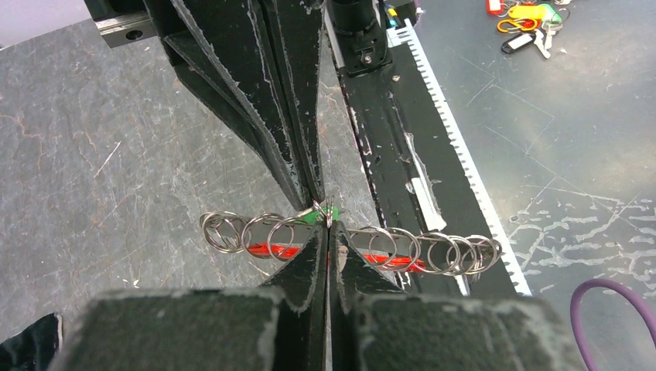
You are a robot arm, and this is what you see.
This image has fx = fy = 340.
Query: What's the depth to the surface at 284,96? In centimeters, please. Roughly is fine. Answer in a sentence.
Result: Measured from the camera, the surface at 284,96 is 11 cm away.
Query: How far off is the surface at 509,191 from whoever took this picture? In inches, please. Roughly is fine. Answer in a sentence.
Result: The estimated depth of the surface at 509,191 from the camera is 15 in.
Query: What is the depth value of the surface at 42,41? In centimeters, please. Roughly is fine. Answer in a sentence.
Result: From the lens, the surface at 42,41 is about 69 cm away.
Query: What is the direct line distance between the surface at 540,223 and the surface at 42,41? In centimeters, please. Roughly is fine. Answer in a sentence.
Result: The real-world distance between the surface at 540,223 and the surface at 42,41 is approximately 97 cm.
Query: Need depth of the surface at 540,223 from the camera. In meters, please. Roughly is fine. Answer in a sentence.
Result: The camera is separated from the surface at 540,223 by 0.37 m.
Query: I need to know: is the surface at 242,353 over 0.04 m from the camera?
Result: Nope
